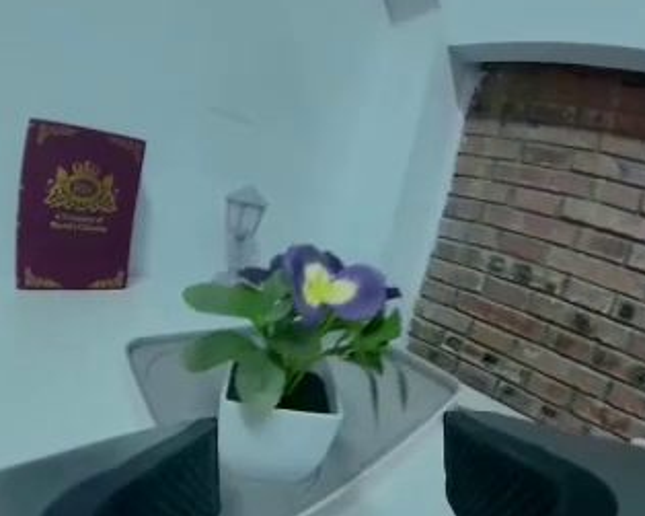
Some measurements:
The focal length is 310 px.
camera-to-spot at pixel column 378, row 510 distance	16.7 centimetres
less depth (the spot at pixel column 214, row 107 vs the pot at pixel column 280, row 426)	the pot at pixel column 280, row 426
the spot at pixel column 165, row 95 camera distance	42.9 centimetres
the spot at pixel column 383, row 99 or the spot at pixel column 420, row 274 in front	the spot at pixel column 383, row 99
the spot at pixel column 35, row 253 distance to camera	31.8 centimetres
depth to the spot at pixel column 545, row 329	61.3 centimetres
